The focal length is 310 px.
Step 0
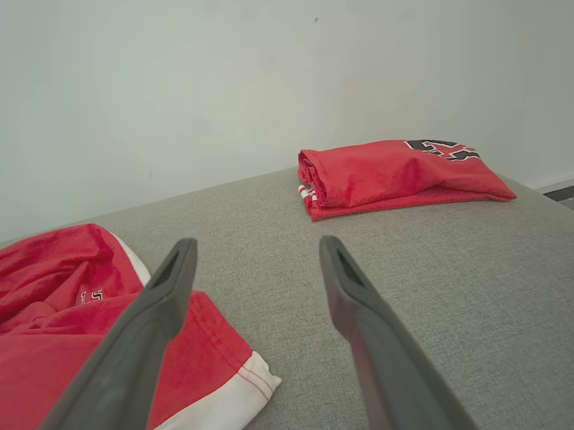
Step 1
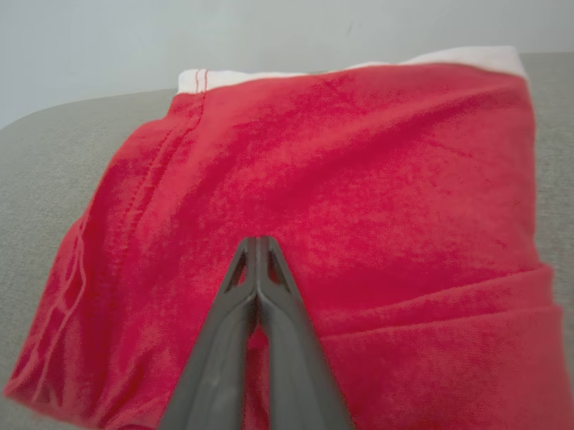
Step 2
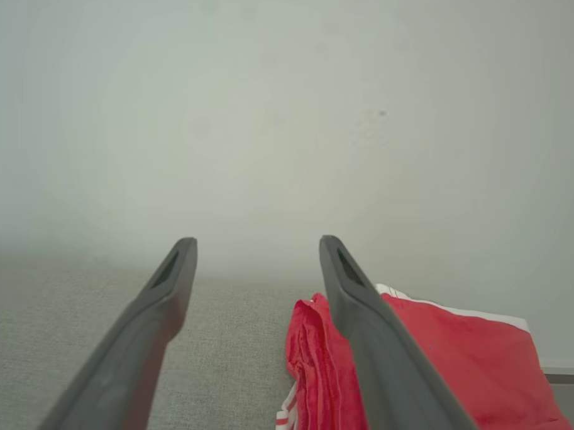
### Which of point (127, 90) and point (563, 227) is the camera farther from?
Point (563, 227).

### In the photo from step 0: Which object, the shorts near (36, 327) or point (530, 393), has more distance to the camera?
The shorts near (36, 327).

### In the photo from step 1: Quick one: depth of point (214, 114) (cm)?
13.9cm.

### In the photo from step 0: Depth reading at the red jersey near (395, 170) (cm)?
34.4cm.

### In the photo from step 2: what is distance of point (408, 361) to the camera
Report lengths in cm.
6.5cm.

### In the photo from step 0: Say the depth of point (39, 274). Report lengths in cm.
26.9cm.

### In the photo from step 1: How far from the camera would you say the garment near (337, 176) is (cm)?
12.6cm.

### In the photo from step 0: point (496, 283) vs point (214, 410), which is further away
Point (496, 283).

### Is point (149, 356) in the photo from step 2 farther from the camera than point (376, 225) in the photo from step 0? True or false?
False.

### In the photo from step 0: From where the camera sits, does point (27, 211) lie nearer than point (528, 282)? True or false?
False.

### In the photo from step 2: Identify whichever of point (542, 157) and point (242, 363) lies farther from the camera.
Point (542, 157).

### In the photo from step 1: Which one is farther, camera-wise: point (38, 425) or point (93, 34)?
Point (93, 34).

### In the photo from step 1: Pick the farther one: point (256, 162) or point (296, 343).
Point (256, 162).

